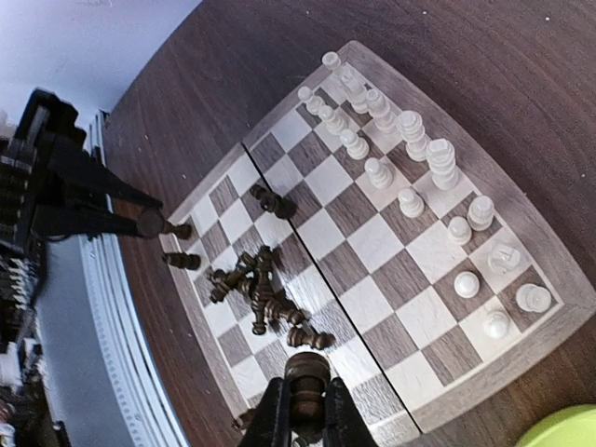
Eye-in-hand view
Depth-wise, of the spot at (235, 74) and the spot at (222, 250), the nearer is the spot at (222, 250).
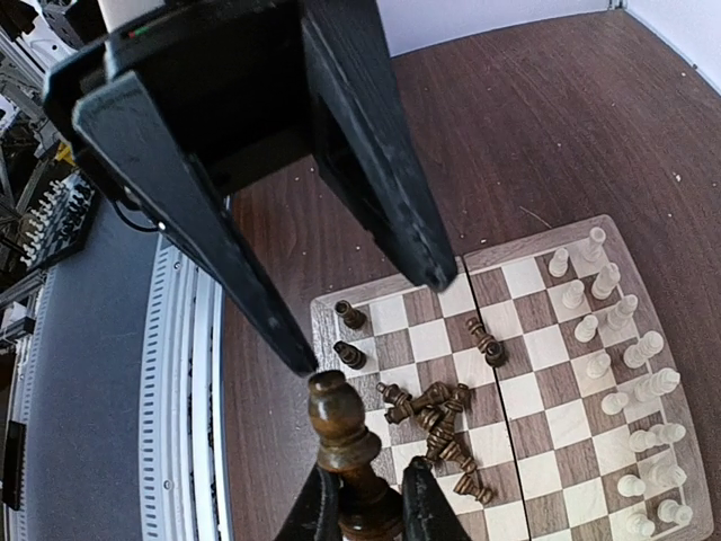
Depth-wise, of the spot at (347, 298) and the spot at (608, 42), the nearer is the spot at (347, 298).
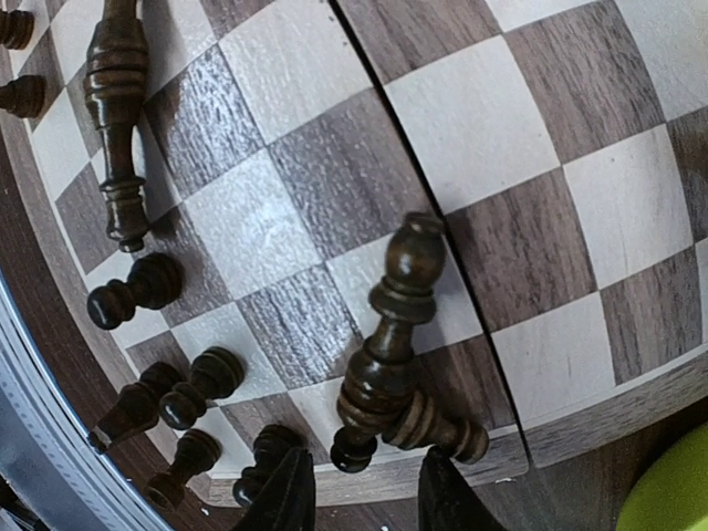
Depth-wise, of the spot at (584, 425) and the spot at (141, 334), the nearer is the spot at (584, 425).
